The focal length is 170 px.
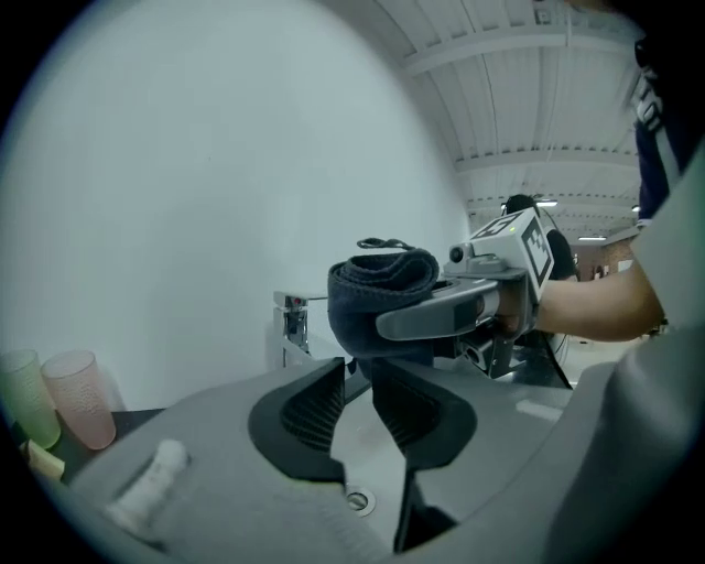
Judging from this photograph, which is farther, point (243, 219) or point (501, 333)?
point (243, 219)

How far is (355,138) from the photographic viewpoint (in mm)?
421

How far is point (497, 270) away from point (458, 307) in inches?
2.49

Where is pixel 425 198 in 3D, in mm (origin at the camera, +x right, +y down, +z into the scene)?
(423, -477, 880)

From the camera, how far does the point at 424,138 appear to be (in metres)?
0.961

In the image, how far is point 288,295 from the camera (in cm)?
21.0

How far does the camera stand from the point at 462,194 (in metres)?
2.408

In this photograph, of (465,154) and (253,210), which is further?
(465,154)

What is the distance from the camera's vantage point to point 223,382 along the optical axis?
20.0cm

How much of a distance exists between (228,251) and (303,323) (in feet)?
0.522

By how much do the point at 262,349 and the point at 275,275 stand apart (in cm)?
13.3

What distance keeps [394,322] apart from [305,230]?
0.282 metres

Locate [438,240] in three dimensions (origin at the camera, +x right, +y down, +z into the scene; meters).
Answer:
(0.594, -0.273, 1.071)

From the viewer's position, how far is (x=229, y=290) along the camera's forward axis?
8.67 inches

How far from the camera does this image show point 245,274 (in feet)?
0.781

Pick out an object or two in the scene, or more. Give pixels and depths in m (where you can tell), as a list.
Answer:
- faucet [292,326]: 0.218 m
- drain [357,501]
- cloth [380,286]

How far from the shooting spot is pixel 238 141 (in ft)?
0.657

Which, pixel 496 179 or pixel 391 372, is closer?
pixel 391 372
